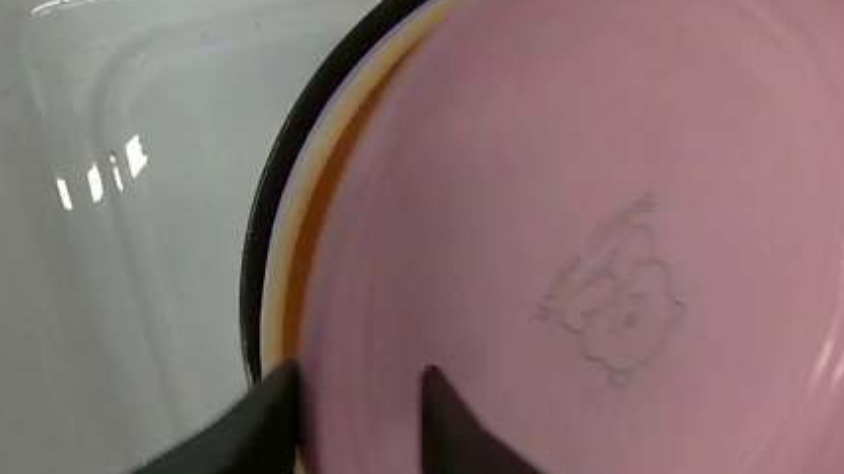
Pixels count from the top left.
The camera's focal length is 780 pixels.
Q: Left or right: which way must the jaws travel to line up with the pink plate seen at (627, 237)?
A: Right
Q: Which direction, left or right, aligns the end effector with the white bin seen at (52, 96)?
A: Left
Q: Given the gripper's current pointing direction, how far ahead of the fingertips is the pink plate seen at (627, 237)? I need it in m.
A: 0.037 m
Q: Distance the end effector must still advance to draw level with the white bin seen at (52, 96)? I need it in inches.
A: 4.4 in
